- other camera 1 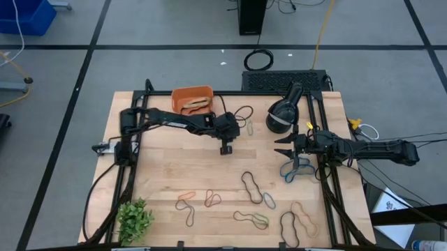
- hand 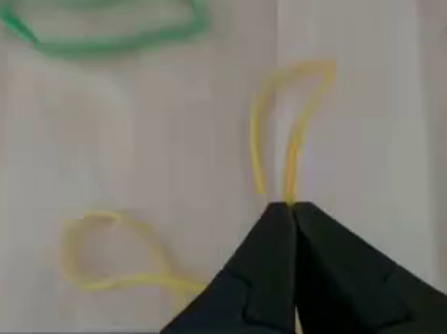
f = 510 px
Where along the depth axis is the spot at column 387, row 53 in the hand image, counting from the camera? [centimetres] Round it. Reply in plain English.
The scene depth at the spot at column 387, row 53 in the hand image is 16 cm.

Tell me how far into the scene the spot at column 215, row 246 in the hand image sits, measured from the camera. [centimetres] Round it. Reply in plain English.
Measured from the camera, the spot at column 215, row 246 in the hand image is 15 cm away.

